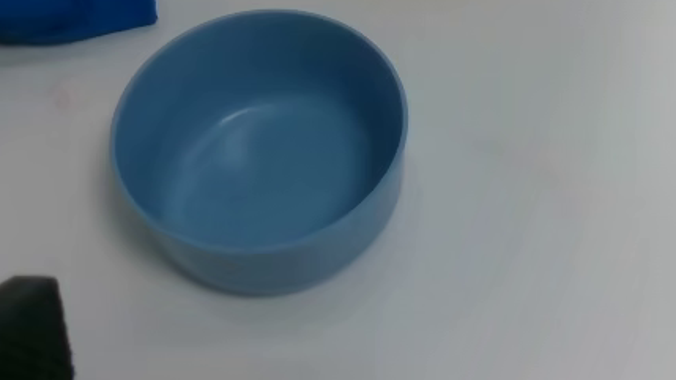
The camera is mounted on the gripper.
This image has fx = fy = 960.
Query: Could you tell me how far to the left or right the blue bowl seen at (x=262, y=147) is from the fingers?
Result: Approximately 0.076 meters to the left.
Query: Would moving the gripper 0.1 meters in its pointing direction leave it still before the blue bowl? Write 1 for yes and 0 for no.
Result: 1
